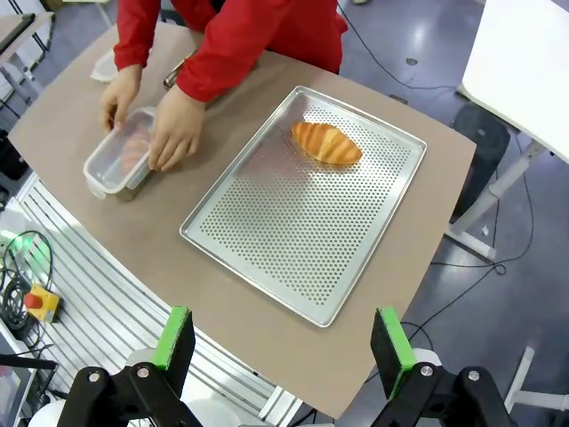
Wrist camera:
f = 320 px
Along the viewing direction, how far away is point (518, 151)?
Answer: The depth is 1.56 m.
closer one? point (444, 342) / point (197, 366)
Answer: Point (197, 366) is nearer.
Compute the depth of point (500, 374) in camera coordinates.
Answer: Its depth is about 1.15 m.
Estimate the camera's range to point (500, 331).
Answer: 1.22 m, roughly.
